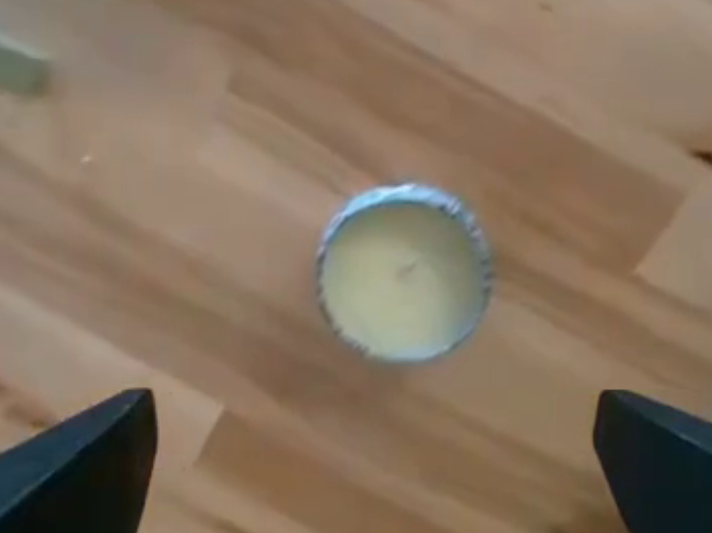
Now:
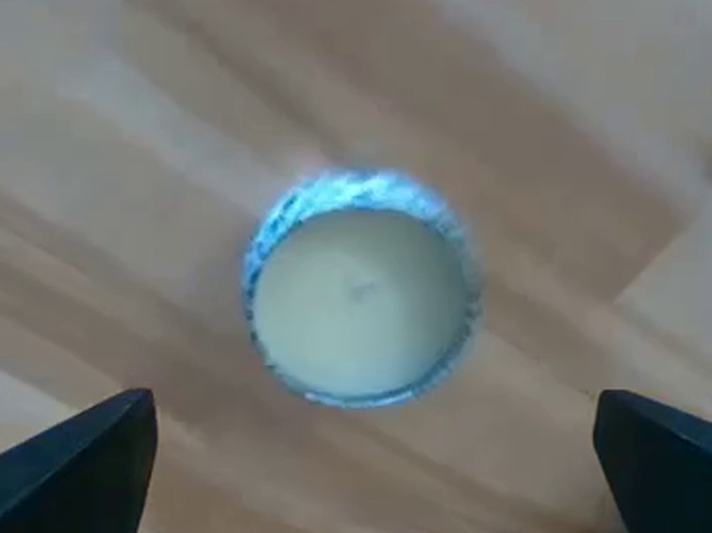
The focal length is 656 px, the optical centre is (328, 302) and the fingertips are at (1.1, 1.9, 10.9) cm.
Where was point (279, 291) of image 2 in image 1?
[340, 271]
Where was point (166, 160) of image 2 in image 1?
[258, 196]
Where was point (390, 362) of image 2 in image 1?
[433, 325]
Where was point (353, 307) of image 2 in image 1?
[400, 284]
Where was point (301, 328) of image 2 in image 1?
[359, 300]
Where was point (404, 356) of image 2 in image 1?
[442, 318]
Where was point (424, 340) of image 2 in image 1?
[456, 304]
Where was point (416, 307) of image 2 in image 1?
[447, 279]
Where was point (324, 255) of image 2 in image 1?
[366, 240]
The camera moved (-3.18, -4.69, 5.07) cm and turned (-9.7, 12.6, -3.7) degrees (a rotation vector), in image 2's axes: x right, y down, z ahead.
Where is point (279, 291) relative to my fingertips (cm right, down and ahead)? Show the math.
Same point in image 1: (340, 271)
Lens distortion: small
Without the rotation = (340, 271) rotated by (9.7, -12.6, 3.7) degrees = (198, 152)
Disparity in y = 152 - 291 = -139 px
Pixels from centre = 152 - 302 = -150 px
Depth = (focal length × move down - pixels from centre × move ahead) / disparity = (656 × (-4.69) - (-150) × 5.07) / (-139) = (-3076.64 - (-760.5)) / (-139) = -2316.14 / (-139) = 16.7 cm
Right of the camera = (x - centre x) × depth / focal length = (279 - 328) × 16.7 / 656 = -1.2 cm
Down from the camera = (y - centre y) × depth / focal length = (291 - 302) × 16.7 / 656 = -0.3 cm
Offset = (right, down, depth) - fingertips = (-1.2, -0.3, 16.7) - (1.1, 1.9, 10.9) = (-2.3, -2.2, 5.8) cm
Between the fingers? no
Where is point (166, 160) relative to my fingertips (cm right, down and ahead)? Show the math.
Same point in image 1: (258, 196)
Lens distortion: small
Without the rotation = (258, 196) rotated by (9.7, -12.6, 3.7) degrees = (111, 59)
Disparity in y = 59 - 160 = -101 px
Pixels from centre = 59 - 302 = -243 px
Depth = (focal length × move down - pixels from centre × move ahead) / disparity = (656 × (-4.69) - (-243) × 5.07) / (-101) = (-3076.64 - (-1232.01)) / (-101) = -1844.63 / (-101) = 18.3 cm
Right of the camera = (x - centre x) × depth / focal length = (166 - 328) × 18.3 / 656 = -4.5 cm
Down from the camera = (y - centre y) × depth / focal length = (160 - 302) × 18.3 / 656 = -4.0 cm
Offset = (right, down, depth) - fingertips = (-4.5, -4.0, 18.3) - (1.1, 1.9, 10.9) = (-5.6, -5.9, 7.4) cm
Between the fingers? no
